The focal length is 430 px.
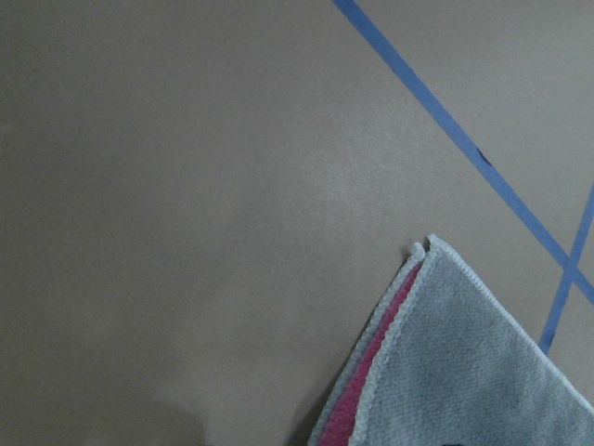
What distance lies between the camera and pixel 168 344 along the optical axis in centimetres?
14.8

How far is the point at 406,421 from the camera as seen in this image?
185mm

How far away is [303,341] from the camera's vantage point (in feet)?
0.563

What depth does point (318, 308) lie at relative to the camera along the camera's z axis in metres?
0.176

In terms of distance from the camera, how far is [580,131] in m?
0.283

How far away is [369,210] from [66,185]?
0.395ft

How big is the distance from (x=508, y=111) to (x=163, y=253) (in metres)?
0.209

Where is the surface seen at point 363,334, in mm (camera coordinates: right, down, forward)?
(28, 47, 184)

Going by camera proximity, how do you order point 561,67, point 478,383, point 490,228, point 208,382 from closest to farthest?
point 208,382
point 478,383
point 490,228
point 561,67

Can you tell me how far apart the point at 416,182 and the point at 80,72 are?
148 mm

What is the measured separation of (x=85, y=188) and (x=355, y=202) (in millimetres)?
107

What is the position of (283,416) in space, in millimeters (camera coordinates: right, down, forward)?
(-5, 73, 165)

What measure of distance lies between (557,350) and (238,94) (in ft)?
0.744

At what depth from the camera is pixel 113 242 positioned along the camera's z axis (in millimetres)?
142

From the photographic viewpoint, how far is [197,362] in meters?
0.152

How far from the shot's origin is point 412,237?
0.204m

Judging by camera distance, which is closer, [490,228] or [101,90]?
[101,90]

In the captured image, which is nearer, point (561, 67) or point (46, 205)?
point (46, 205)

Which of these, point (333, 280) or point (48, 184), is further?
point (333, 280)

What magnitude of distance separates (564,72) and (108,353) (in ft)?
1.018

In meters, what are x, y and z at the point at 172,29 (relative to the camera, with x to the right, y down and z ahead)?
(-0.046, -0.072, 0.158)

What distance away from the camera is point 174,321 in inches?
5.88

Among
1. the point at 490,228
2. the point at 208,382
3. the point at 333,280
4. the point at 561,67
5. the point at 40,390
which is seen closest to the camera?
the point at 40,390
